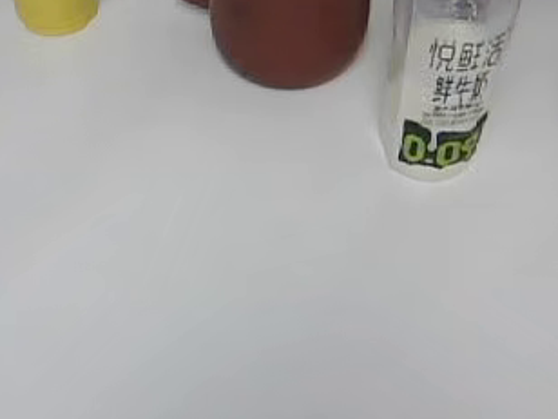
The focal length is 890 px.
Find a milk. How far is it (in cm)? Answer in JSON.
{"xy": [446, 73], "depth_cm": 40.1}
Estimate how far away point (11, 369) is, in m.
0.400
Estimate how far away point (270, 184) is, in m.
0.457
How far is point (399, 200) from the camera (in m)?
0.449
